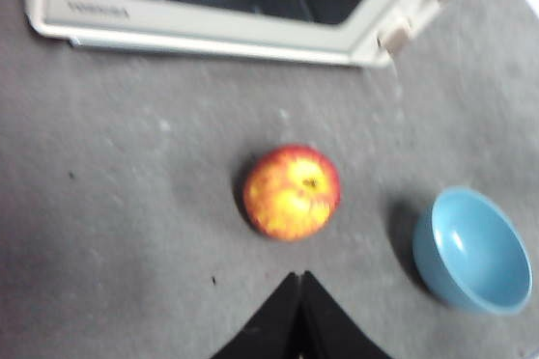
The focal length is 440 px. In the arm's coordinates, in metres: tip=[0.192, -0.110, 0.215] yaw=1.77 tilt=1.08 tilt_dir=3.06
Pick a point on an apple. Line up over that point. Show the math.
Apple: at (291, 192)
Going straight down, the gripper lands: below the image
Error right in the image ≈ 0.057 m
Error up in the image ≈ 0.133 m
Image right, in the arm's axes = (cos(yaw), sin(yaw)) = (cos(1.77), sin(1.77)) = (-0.198, 0.980)
Image up, in the arm's axes = (-sin(yaw), cos(yaw)) = (-0.980, -0.198)
Move = error right * image right + error up * image up = 0.057 * (-0.198, 0.980) + 0.133 * (-0.980, -0.198) = (-0.142, 0.030) m
Goal = tip + move = (0.192, -0.110) + (-0.142, 0.030) = (0.050, -0.080) m
Distance to move = sqrt((-0.142)^2 + 0.030^2) = 0.145 m
Lined up before moving (within 0.02 m)? 0.145 >= 0.02, so no
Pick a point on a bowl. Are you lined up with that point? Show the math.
Bowl: at (472, 250)
Going straight down, the gripper lands: below the image
Error right in the image ≈ 0.292 m
Error up in the image ≈ 0.168 m
Image right, in the arm's axes = (cos(yaw), sin(yaw)) = (cos(1.77), sin(1.77)) = (-0.198, 0.980)
Image up, in the arm's axes = (-sin(yaw), cos(yaw)) = (-0.980, -0.198)
Move = error right * image right + error up * image up = 0.292 * (-0.198, 0.980) + 0.168 * (-0.980, -0.198) = (-0.222, 0.253) m
Goal = tip + move = (0.192, -0.110) + (-0.222, 0.253) = (-0.030, 0.143) m
Distance to move = sqrt((-0.222)^2 + 0.253^2) = 0.337 m
Lined up (within 0.02 m)? 0.337 >= 0.02, so no
